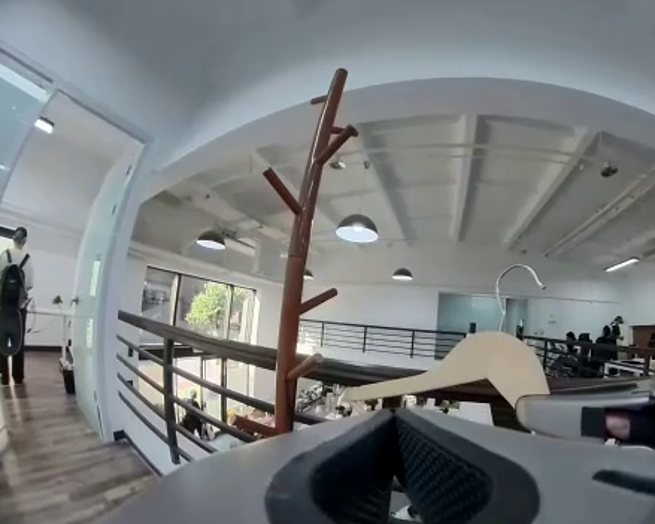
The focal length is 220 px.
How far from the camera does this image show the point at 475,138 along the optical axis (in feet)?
8.21

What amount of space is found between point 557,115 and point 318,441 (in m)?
1.45

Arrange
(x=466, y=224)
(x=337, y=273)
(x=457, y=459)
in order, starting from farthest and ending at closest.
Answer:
(x=337, y=273) > (x=466, y=224) > (x=457, y=459)

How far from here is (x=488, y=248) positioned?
5.00 meters

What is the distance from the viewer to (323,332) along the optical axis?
663.2cm

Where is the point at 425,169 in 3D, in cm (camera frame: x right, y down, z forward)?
(154.0, -158.6, 341.8)

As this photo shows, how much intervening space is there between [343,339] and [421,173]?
482.7cm

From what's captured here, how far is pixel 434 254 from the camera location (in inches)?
219.16

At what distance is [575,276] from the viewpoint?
3698 millimetres

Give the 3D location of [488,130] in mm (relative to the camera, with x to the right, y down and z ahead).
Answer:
(1961, -1839, 2317)

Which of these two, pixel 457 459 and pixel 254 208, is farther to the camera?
pixel 254 208

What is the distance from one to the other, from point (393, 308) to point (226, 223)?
4.77 metres

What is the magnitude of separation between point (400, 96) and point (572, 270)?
6712 mm

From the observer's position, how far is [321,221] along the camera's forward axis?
5.50m

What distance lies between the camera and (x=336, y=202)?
4668 mm

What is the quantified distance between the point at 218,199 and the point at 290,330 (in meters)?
4.94

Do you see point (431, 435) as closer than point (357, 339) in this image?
Yes

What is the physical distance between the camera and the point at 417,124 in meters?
2.73

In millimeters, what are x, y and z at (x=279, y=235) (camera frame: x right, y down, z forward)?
(-1190, -672, 5804)

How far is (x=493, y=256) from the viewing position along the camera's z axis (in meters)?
4.90

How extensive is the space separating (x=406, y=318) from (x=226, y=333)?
4928 mm

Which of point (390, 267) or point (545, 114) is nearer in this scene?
point (545, 114)

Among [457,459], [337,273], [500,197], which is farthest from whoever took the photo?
[337,273]
